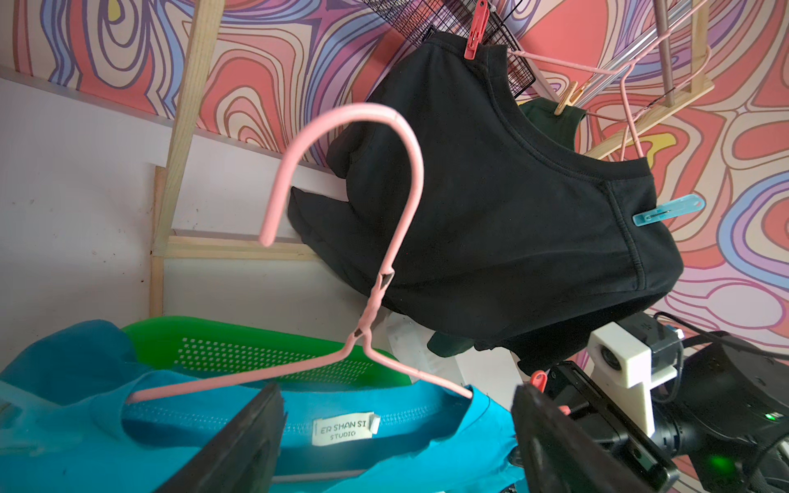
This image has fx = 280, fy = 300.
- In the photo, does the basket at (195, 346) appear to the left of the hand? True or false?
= True
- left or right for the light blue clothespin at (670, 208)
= right
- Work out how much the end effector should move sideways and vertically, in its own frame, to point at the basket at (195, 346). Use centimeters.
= 21.8 left, 14.2 down
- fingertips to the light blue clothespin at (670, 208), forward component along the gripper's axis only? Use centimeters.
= 21.3
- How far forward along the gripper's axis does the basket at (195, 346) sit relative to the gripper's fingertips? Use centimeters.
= 15.7
